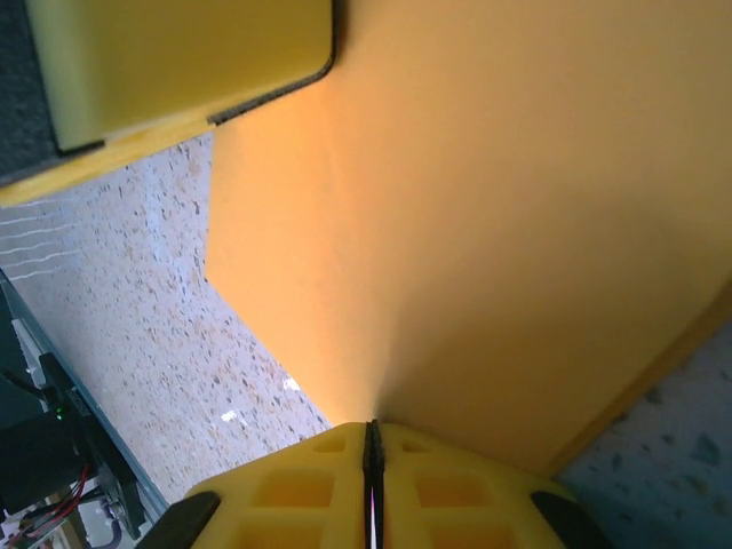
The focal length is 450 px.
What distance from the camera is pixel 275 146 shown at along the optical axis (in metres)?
0.090

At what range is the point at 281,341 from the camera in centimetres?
11.1

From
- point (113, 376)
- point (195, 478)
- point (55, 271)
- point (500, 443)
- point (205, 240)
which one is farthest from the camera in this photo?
point (55, 271)

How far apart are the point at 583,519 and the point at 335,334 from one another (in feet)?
0.180

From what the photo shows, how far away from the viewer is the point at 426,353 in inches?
3.07

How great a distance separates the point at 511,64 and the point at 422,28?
0.014 meters

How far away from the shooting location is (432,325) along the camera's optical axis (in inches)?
2.94

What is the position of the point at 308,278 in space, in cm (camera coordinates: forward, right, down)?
(9.6, -1.3, 0.0)

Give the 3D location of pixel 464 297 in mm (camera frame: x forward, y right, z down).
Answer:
(69, 15, 3)

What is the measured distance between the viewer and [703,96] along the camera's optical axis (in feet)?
0.138

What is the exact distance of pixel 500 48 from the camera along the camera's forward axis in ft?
0.177

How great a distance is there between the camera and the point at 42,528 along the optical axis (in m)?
0.346

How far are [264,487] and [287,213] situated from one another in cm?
5.3

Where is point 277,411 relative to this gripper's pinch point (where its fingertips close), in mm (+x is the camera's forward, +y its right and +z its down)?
(31, -26, 2)

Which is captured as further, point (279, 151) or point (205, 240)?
point (205, 240)

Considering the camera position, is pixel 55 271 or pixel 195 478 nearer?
pixel 195 478

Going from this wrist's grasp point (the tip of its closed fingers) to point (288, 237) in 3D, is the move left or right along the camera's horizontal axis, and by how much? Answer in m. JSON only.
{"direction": "left", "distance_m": 0.018}

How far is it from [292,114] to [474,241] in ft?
0.143

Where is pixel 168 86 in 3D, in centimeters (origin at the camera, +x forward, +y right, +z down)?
(5.2, -2.3, -2.3)

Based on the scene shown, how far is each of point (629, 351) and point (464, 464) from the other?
3.1 cm

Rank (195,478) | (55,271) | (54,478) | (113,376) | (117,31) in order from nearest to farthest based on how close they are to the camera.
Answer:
(117,31)
(195,478)
(113,376)
(55,271)
(54,478)

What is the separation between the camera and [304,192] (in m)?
0.088

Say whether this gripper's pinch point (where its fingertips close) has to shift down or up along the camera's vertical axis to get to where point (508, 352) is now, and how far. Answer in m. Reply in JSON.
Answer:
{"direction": "up", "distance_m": 0.024}

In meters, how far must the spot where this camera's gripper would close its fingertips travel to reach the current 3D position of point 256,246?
0.052

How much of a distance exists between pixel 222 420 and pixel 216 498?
0.100 meters

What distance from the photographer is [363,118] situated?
0.237ft

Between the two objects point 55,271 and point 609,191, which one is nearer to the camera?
point 609,191
